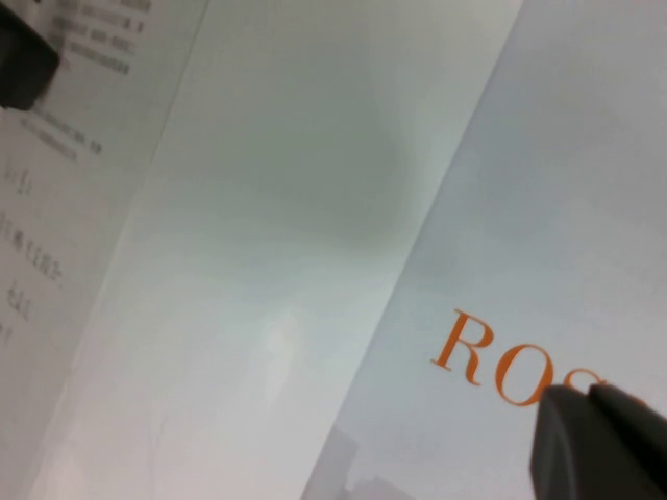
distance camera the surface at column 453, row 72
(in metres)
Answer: 0.190 metres.
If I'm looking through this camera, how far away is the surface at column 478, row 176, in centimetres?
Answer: 18.6 centimetres.
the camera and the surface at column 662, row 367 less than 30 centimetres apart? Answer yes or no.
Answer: Yes.
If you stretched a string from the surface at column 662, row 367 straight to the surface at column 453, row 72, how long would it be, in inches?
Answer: 4.0 inches.
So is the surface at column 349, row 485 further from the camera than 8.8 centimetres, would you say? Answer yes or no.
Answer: Yes.
